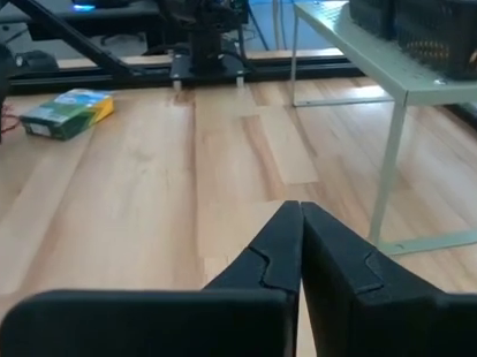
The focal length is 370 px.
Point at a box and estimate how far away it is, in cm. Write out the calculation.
Pixel: (57, 120)
Edge pixels: (30, 134), (109, 94)
Size in pixels = sqrt((109 - 30)^2 + (134 - 94)^2) = 89 px
True size ≈ 11.5 cm
Depth = focal length * true size / size in pixels = 370 * 11.5 / 89 = 47.8 cm
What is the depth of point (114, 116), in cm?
54.5
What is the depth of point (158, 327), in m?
0.035
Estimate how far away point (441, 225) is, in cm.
35.7
